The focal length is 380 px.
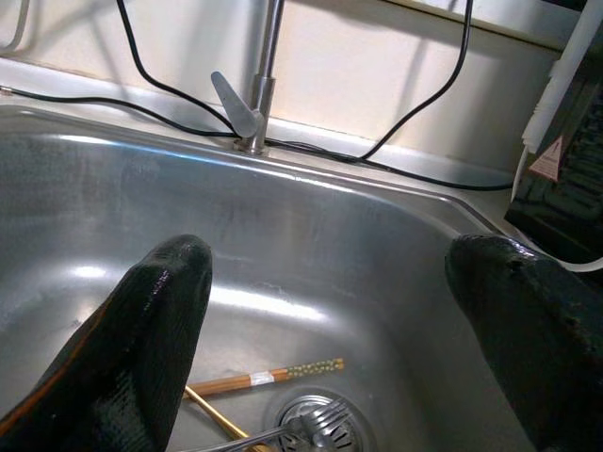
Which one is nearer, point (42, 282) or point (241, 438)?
point (241, 438)

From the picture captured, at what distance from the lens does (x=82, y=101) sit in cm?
47.5

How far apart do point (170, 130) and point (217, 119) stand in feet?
0.202

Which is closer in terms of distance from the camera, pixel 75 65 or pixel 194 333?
pixel 194 333

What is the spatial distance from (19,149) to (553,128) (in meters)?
0.533

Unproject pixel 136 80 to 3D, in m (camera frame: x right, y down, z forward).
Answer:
(-0.213, -0.181, 0.489)

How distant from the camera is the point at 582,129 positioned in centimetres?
35.6

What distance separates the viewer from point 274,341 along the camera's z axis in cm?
44.5

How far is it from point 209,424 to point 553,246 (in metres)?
0.365

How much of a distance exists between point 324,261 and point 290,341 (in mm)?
104

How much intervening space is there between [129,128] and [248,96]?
15.7cm

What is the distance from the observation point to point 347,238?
451 millimetres

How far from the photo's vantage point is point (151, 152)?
1.356 ft

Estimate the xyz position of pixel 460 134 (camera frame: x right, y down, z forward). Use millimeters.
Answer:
(228, -122, 537)

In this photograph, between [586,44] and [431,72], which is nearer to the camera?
[586,44]

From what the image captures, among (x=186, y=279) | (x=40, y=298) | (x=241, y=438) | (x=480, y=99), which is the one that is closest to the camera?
(x=186, y=279)

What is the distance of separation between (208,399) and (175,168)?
0.800 feet

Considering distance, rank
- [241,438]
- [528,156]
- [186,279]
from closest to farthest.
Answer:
[186,279] → [241,438] → [528,156]

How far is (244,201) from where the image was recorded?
43.8cm

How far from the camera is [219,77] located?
394 mm

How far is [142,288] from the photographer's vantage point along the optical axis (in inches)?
2.69

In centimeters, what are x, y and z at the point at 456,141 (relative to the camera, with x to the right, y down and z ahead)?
(22.5, -11.2, 54.1)

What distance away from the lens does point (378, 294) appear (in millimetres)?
448
